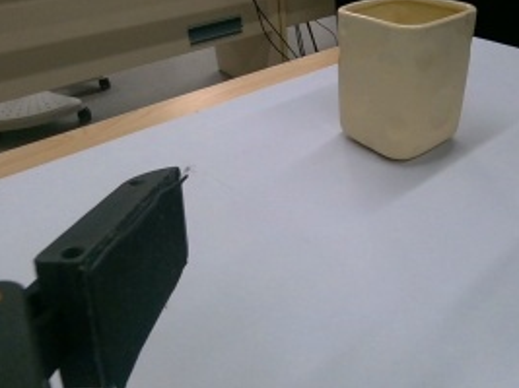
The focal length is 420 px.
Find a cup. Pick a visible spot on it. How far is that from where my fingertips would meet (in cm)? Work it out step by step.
Where the fingertips would meet: at (351, 190), depth: about 11.4 cm
Cup: at (405, 74), depth: about 28.8 cm
Ahead = object depth - fingertip depth = 28.8 - 11.4 = 17.4 cm
Right of the fingertips: about 5.1 cm
Down from the fingertips: about -6.8 cm
Straight-line distance = sqrt(ahead^2 + right^2 + down^2) = sqrt(17.4^2 + 5.1^2 + (-6.8)^2) = 19.4 cm
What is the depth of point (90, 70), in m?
1.326
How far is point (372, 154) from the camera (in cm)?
34.7
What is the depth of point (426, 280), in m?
0.236
